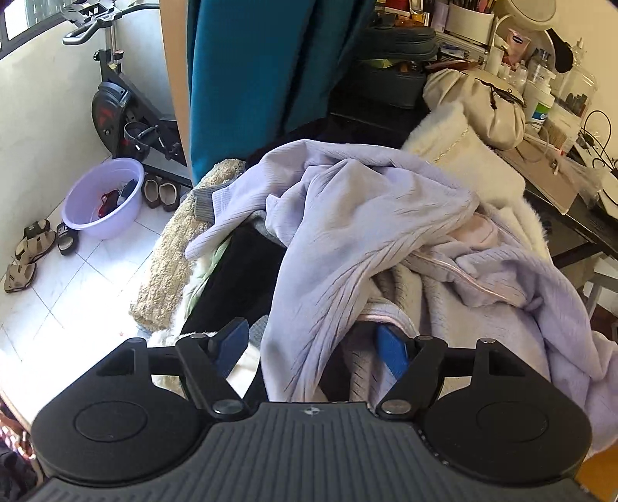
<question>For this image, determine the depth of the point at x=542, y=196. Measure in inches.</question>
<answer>I'd say 14.3 in.</answer>
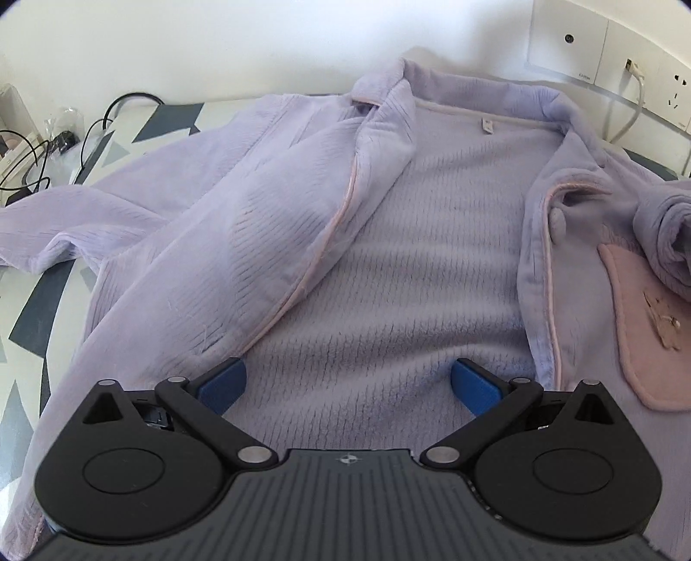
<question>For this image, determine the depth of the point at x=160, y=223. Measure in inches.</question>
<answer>I'd say 8.0 in.</answer>
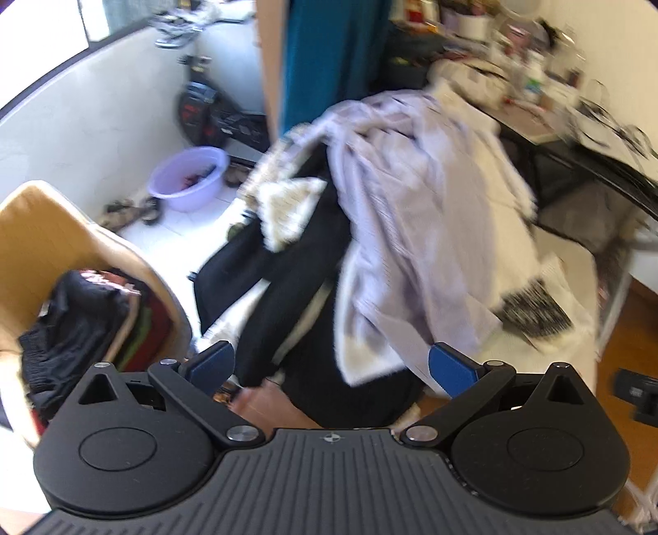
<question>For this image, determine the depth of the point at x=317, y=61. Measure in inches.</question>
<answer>I'd say 24.3 in.</answer>
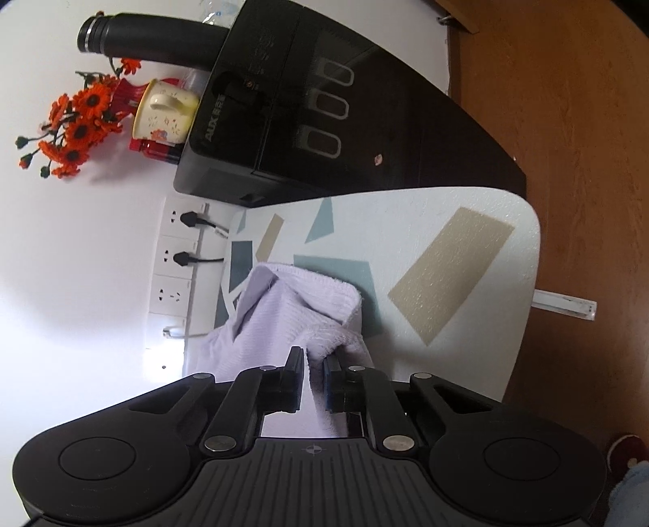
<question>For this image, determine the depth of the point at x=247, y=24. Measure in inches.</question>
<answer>I'd say 11.5 in.</answer>
